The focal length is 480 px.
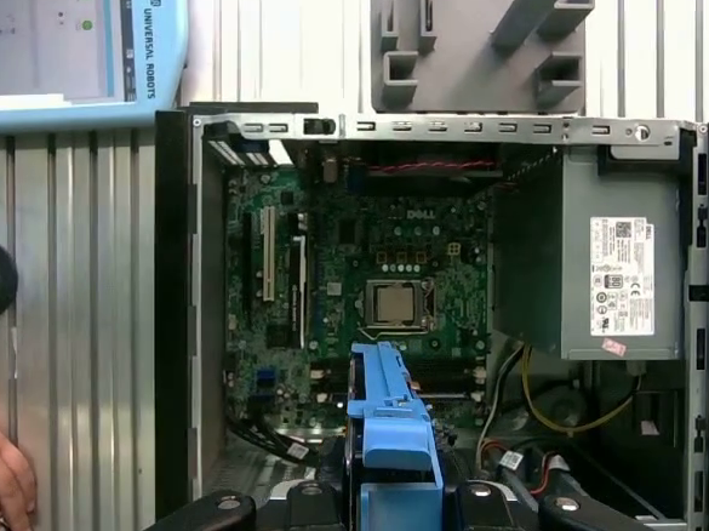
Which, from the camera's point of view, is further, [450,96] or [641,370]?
[450,96]

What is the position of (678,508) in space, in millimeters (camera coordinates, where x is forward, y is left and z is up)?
(315, -216, -162)

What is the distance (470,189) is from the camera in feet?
1.21

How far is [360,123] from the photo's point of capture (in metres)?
0.29

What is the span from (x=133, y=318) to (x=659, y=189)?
17.74 inches

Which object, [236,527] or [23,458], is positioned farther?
[23,458]

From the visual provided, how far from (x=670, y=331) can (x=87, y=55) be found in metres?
0.52

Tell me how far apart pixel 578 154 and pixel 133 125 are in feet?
1.21

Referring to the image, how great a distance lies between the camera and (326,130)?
0.29m

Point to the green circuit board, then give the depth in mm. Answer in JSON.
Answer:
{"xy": [335, 287], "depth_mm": 448}

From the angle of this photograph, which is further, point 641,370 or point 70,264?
point 70,264

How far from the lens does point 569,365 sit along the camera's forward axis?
18.26 inches

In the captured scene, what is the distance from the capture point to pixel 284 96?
46.1cm

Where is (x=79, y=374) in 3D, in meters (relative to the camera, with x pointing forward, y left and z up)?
(0.462, 0.267, -0.105)

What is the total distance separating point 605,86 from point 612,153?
0.22 metres

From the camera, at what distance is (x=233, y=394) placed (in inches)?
17.48

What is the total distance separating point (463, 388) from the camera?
444 mm

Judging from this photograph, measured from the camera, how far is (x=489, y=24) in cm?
46.0
